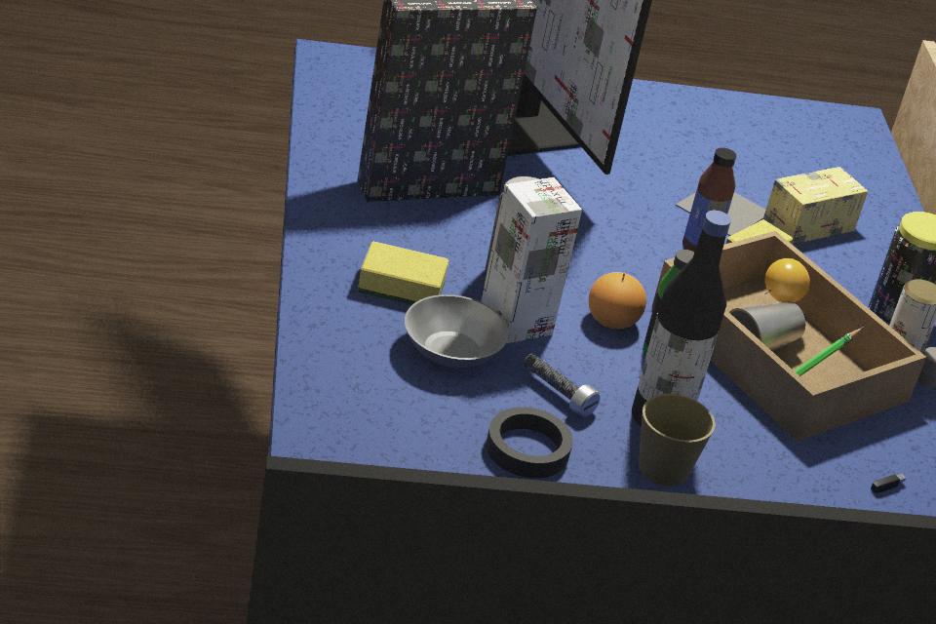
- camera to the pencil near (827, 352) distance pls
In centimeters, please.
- approximately 240 cm
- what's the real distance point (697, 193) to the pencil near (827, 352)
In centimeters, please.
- approximately 32 cm
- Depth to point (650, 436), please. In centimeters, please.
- approximately 217 cm
